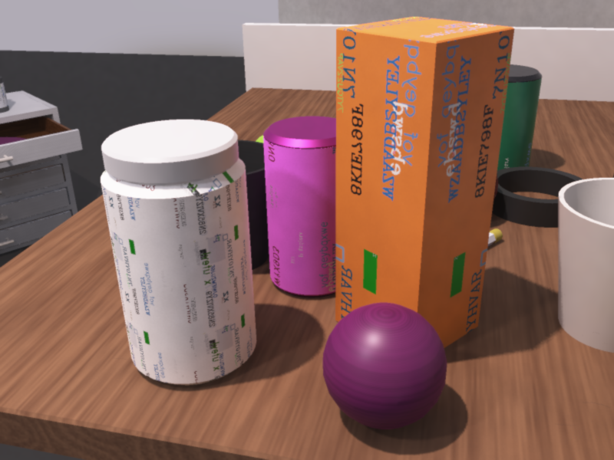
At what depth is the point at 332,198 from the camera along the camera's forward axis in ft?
1.394

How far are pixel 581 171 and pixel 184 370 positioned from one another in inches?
20.42

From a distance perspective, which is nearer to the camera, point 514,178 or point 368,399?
point 368,399

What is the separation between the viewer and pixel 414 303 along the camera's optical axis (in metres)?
0.365

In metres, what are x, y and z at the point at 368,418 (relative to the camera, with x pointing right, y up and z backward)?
(0.031, -0.096, -0.313)

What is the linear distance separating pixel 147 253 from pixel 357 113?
0.141 m

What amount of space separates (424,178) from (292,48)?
76.7 cm

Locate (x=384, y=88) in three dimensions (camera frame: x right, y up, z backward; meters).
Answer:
(0.042, 0.076, -0.333)

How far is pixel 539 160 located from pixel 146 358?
0.534 metres

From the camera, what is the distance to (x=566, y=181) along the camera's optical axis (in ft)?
1.999

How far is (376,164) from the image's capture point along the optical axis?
1.164ft

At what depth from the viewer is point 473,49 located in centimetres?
31.9

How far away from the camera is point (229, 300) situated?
356 mm

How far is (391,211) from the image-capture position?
1.172 feet

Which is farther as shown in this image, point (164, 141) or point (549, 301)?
point (549, 301)

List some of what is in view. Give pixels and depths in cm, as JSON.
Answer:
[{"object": "box", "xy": [417, 165], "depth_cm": 33.1}, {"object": "ball", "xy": [384, 366], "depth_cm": 30.3}]

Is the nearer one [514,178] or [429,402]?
[429,402]

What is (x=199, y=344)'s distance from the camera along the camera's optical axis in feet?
1.167
